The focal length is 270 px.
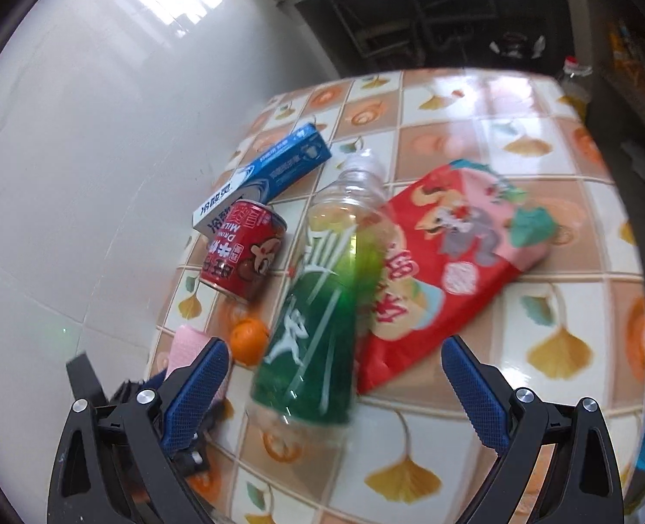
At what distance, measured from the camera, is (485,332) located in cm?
15.9

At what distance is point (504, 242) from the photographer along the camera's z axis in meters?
0.158

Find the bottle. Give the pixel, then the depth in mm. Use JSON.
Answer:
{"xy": [324, 312], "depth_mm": 160}

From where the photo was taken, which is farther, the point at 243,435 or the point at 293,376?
the point at 243,435

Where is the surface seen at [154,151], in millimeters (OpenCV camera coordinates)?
(-285, -190, 359)

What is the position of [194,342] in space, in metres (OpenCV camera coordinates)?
(-0.131, 0.080, 0.240)

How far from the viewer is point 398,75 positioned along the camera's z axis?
1.193 feet

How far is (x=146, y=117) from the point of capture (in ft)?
1.099

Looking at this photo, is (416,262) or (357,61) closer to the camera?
(416,262)

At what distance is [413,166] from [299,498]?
0.338 metres

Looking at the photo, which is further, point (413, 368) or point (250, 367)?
point (250, 367)

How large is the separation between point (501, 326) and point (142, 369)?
17.90 inches

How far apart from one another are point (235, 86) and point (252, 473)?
70.9cm

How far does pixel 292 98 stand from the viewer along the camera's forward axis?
20.29 inches

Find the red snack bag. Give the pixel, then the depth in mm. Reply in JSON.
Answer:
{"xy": [450, 269], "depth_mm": 183}

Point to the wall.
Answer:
(91, 135)

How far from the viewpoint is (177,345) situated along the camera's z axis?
0.243 meters

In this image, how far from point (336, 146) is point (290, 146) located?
6.7 centimetres

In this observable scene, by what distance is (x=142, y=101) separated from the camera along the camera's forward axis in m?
0.322

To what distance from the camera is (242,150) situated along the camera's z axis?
1.609 ft
